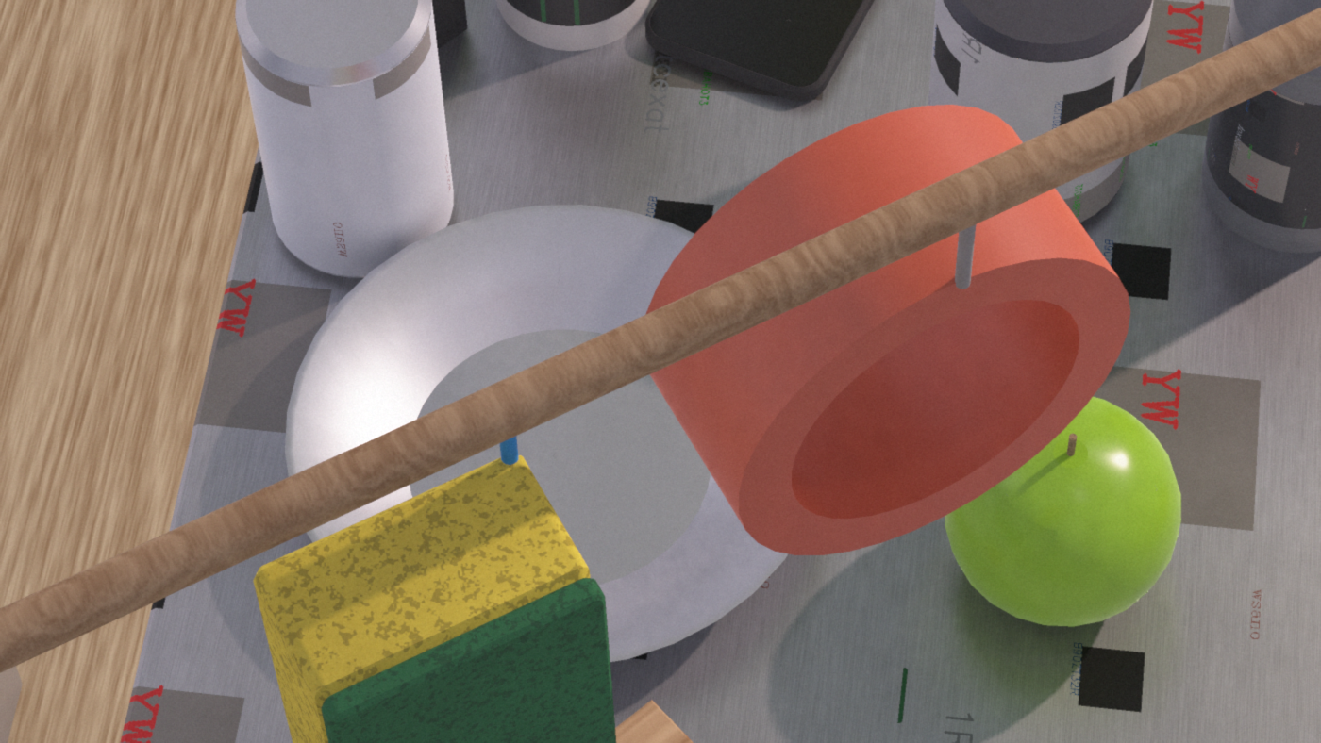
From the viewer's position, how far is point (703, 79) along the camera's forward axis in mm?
1357

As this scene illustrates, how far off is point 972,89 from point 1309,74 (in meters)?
0.114

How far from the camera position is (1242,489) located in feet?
4.128

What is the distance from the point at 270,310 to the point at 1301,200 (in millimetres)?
367

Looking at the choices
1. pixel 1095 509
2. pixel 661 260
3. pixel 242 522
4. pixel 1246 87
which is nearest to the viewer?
pixel 242 522

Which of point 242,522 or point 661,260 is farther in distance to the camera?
point 661,260

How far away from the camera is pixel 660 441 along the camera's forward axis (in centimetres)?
126.8

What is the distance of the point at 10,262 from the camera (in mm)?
2410

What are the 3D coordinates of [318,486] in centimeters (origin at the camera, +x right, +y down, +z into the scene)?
(-6.8, 2.3, 72.9)

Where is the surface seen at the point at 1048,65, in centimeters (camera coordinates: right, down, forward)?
(13.0, -10.3, 122.8)

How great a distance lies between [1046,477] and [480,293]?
0.750 feet

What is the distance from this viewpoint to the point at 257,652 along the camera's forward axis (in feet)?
4.038

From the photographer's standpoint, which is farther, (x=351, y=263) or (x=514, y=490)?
(x=351, y=263)

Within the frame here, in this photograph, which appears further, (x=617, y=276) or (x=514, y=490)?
(x=617, y=276)

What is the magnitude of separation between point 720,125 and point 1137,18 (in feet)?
0.593

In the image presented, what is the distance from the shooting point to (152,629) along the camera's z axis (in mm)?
1236

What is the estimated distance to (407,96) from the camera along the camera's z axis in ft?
4.048

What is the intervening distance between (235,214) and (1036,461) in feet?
4.314

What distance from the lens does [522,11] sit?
4.448ft

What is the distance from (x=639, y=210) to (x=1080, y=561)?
0.782 feet

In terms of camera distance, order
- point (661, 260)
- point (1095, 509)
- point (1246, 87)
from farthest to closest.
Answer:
point (661, 260) > point (1095, 509) > point (1246, 87)

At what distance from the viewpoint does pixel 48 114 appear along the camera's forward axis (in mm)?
2475

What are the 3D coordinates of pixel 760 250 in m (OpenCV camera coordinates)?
(0.022, -0.027, 0.813)
